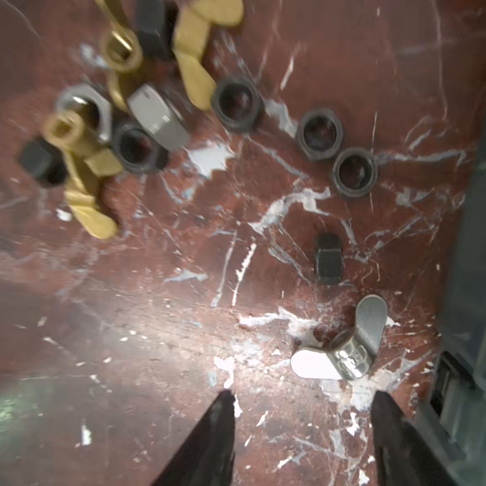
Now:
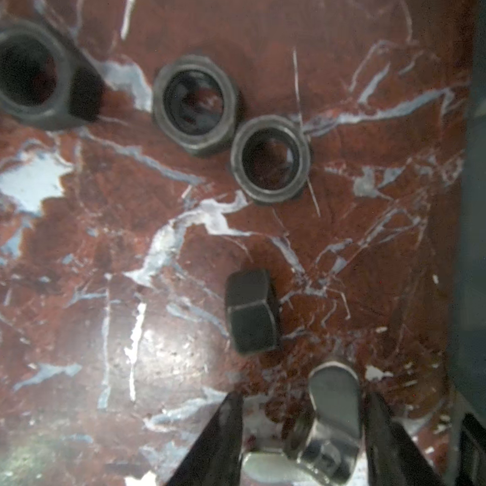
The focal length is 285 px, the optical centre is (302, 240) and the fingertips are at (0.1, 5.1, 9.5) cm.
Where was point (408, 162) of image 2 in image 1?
[432, 190]
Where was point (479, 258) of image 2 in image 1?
[468, 259]
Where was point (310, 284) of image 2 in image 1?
[358, 253]
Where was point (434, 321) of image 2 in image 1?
[432, 295]
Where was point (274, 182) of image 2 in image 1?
[351, 185]
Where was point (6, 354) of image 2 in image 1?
[165, 259]
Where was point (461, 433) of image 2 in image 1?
[439, 365]
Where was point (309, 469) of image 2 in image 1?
[342, 364]
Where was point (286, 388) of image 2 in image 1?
[330, 319]
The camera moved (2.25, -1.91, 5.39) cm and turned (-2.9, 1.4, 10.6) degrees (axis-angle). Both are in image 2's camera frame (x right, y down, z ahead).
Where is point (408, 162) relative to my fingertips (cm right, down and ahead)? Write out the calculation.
In image 1: (432, 190)
Lens distortion: small
Corrected for the turn = (432, 190) rotated by (2.9, -1.4, -10.6) degrees = (413, 153)
Parallax in y = 153 − 162 = -9 px, too small to triangulate
Depth by eye ≈ 8.7 cm
Right of the camera ≈ 3.2 cm
Down from the camera ≈ -2.2 cm
Offset = (right, down, depth) − fingertips = (3.2, -2.2, 8.7) − (0.1, 5.1, 9.5) = (3.1, -7.3, -0.8) cm
Would closing now pinch that exact spot? no
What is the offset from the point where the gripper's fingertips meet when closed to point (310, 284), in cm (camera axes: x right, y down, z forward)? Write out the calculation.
In image 1: (358, 253)
Lens distortion: small
Corrected for the turn = (358, 253) rotated by (2.9, -1.4, -10.6) degrees = (351, 229)
Parallax in y = 229 − 284 = -55 px
Pixels from centre = 229 − 240 = -11 px
Depth = (focal length × move down − pixels from centre × move ahead) / parallax = (285 × (-1.91) − (-11) × 5.39) / (-55) = (-544.35 − (-59.29)) / (-55) = -485.06 / (-55) = 8.8 cm
Right of the camera = (x − centre x) × depth / focal length = (310 − 302) × 8.8 / 285 = 0.2 cm
Down from the camera = (y − centre y) × depth / focal length = (284 − 240) × 8.8 / 285 = 1.4 cm
Offset = (right, down, depth) − fingertips = (0.2, 1.4, 8.8) − (0.1, 5.1, 9.5) = (0.1, -3.7, -0.7) cm
Would closing now pinch that exact spot? no
